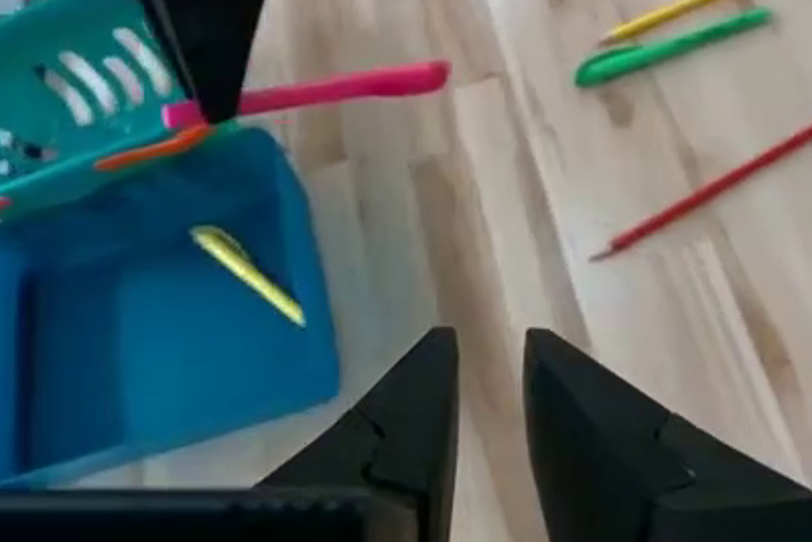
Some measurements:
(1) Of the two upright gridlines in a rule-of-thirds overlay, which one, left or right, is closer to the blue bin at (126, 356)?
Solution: left
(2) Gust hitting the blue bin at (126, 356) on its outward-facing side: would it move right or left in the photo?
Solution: right
